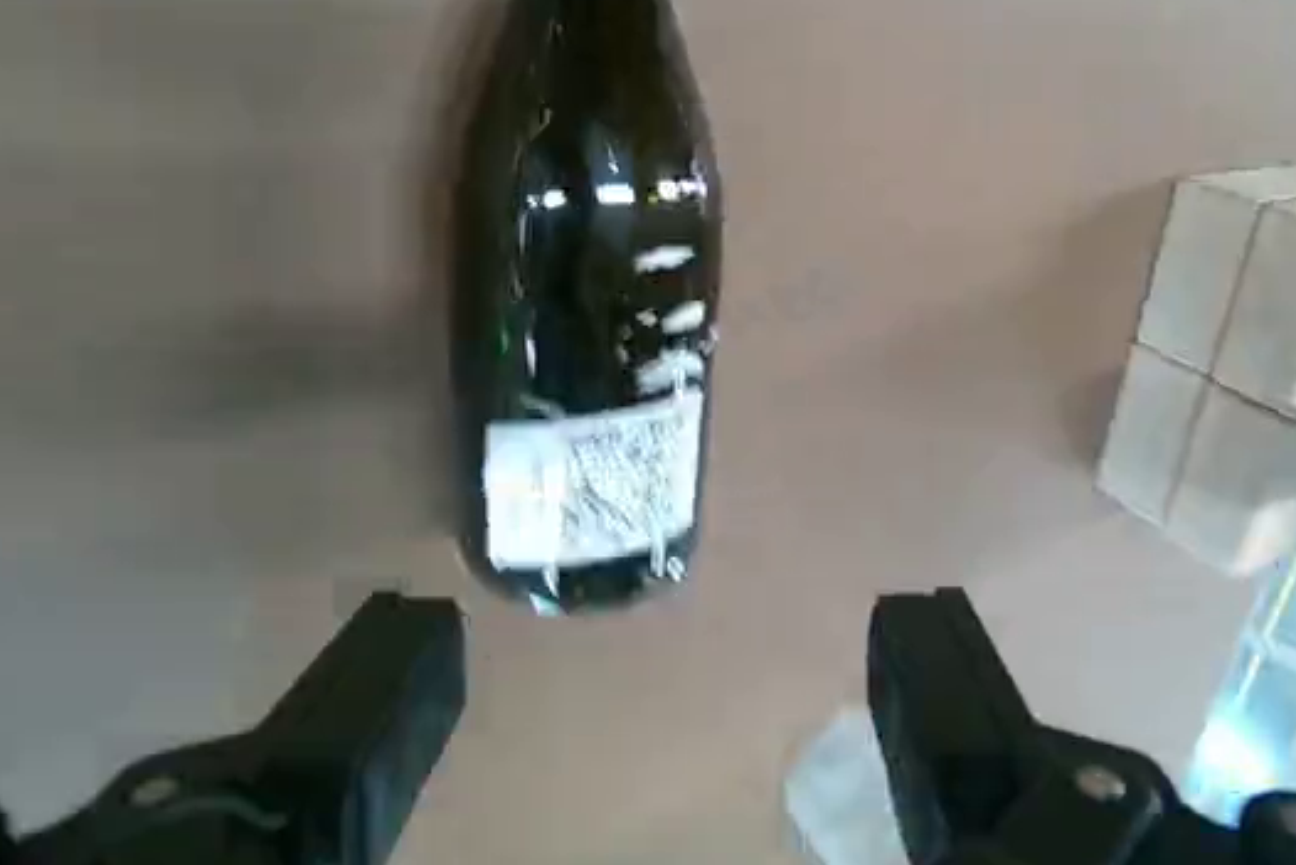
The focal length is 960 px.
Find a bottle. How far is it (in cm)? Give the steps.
Pixel: (587, 203)
Edges: (461, 161), (713, 161)
Span in the image = 713 − 461 = 252 px
Real span ≈ 7.2 cm
Distance = focal length × real span / span in the image = 960 × 7.2 / 252 = 27.4 cm
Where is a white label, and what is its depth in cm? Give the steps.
Pixel: (587, 486)
Edges: (487, 501), (699, 467)
Span in the image = √((699 − 487)² + (501 − 467)²) = 215 px
Real span ≈ 6.7 cm
Distance = focal length × real span / span in the image = 960 × 6.7 / 215 = 29.9 cm
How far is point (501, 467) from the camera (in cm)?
27.5
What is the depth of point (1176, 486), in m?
0.534
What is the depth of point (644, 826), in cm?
49.9
